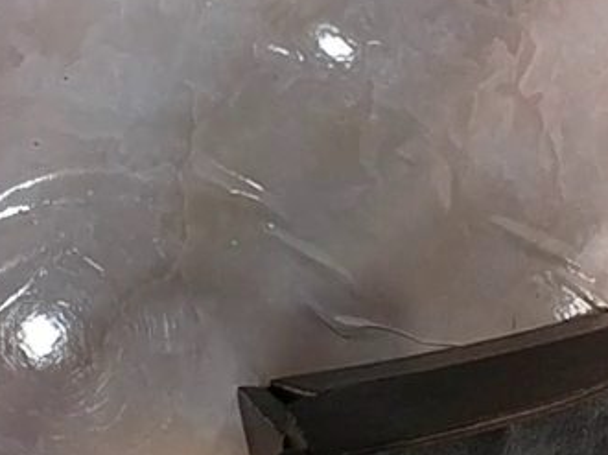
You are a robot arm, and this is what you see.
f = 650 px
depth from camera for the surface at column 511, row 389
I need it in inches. 4.1 inches
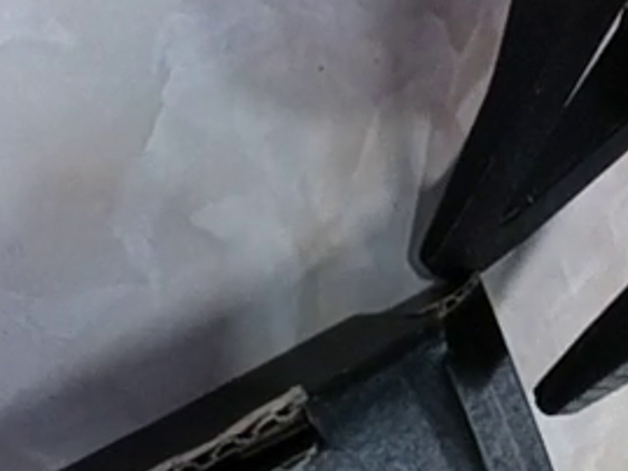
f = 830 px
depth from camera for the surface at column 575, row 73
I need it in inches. 4.6 inches
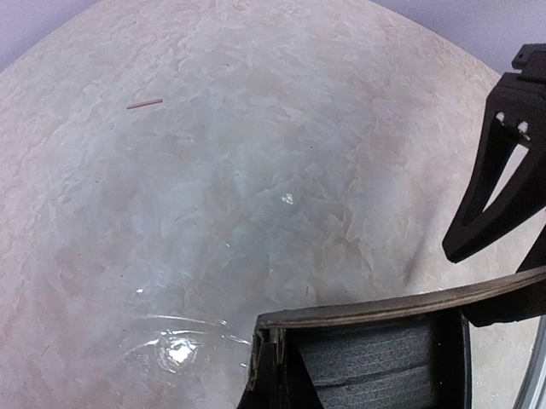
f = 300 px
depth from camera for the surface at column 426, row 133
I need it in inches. 10.5 inches
